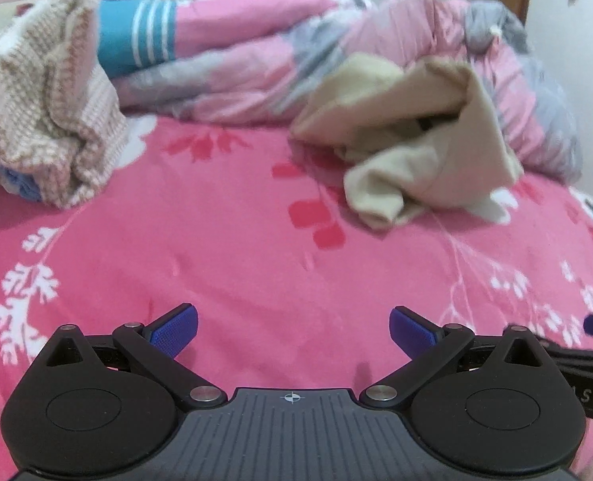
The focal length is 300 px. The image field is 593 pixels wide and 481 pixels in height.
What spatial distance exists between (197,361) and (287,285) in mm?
87

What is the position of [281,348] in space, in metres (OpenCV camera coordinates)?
(-0.009, 0.067, 0.176)

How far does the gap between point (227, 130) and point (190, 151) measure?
8.9cm

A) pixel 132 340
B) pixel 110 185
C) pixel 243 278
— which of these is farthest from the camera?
pixel 110 185

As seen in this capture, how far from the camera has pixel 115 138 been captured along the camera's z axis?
1.186ft

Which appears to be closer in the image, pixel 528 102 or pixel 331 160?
pixel 331 160

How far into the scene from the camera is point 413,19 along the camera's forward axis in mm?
451

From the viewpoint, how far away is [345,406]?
0.198 feet

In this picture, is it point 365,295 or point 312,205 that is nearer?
point 365,295

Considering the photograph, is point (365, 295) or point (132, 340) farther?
point (365, 295)

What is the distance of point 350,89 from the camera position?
0.295 m

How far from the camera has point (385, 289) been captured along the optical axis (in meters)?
0.227

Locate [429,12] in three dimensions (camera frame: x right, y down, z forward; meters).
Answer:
(0.293, -0.501, 0.463)

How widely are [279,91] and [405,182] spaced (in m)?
0.268

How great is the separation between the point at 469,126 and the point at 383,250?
15.3 centimetres

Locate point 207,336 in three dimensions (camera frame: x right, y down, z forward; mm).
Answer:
(-55, 60, 174)

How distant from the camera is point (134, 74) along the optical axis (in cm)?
40.2

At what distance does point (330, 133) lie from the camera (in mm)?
329

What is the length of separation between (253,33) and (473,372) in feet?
1.902

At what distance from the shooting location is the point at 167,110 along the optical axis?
45.2 centimetres

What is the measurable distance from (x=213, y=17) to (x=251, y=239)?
42.2 cm

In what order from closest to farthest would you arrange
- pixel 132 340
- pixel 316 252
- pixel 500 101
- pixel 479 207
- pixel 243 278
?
pixel 132 340, pixel 243 278, pixel 316 252, pixel 479 207, pixel 500 101

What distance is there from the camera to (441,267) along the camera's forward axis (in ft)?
0.840
